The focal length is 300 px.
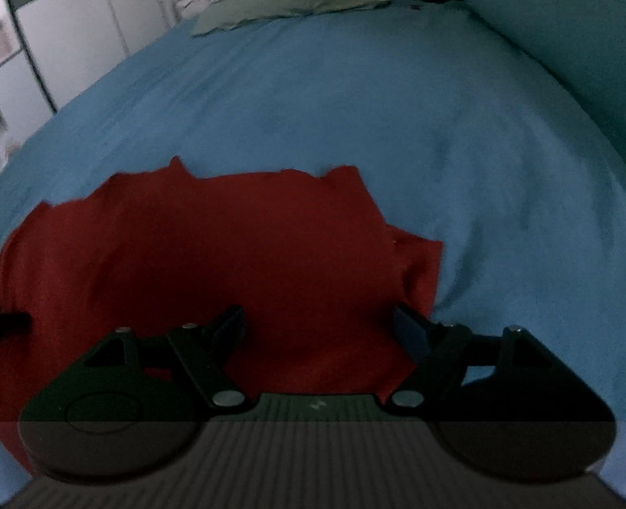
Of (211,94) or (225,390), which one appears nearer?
(225,390)

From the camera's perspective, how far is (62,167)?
0.28 meters

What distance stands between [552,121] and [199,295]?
0.33 metres

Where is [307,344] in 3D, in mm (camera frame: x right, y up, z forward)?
(-3, -41, 135)

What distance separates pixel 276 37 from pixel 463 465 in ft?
2.04

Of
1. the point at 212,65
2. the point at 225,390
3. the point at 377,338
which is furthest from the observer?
the point at 212,65

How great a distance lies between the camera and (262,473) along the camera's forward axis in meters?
0.04

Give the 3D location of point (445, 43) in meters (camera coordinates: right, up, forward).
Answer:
(0.199, 0.319, 0.350)

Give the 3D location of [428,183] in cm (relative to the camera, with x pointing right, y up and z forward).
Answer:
(7.7, 4.7, 19.0)

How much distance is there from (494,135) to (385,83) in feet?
0.40

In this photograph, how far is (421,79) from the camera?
270mm

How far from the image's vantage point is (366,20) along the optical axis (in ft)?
1.61

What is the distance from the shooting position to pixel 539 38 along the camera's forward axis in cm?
28.8

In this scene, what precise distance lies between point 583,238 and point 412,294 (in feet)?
0.45

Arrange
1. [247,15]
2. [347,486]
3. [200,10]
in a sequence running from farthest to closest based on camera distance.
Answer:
[200,10] → [247,15] → [347,486]

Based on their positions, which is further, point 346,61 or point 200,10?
point 200,10

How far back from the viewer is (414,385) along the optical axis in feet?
0.21

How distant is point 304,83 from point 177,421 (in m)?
0.31

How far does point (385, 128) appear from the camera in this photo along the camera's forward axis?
224 mm

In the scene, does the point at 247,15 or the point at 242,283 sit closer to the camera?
the point at 242,283

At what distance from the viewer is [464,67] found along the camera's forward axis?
11.23 inches

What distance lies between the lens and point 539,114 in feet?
0.71

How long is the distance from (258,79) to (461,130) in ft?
0.75
